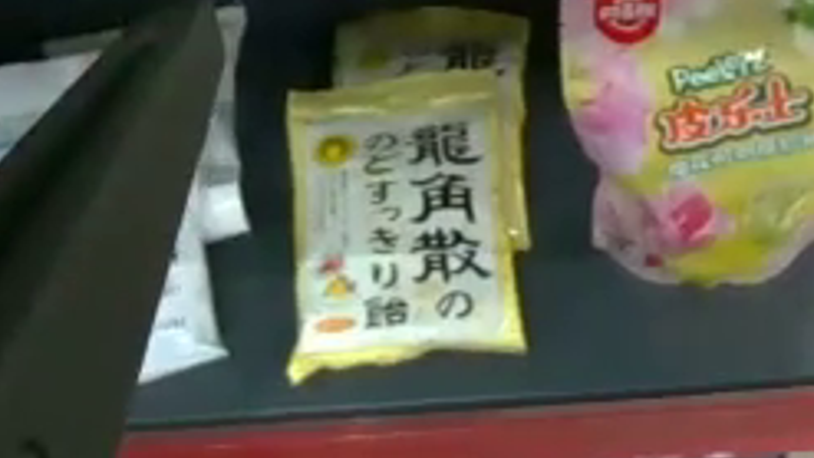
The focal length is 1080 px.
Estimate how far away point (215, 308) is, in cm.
63.6
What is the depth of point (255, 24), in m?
0.760
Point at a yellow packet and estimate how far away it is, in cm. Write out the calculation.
Position in the image: (407, 294)
Edge pixels: (297, 233), (501, 213)
Span in the image = sqrt((501 - 297)^2 + (233 - 213)^2) = 205 px
Actual span ≈ 12.2 cm
Depth = focal length * actual span / span in the image = 1080 * 12.2 / 205 = 64.3 cm
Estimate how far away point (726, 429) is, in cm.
61.6
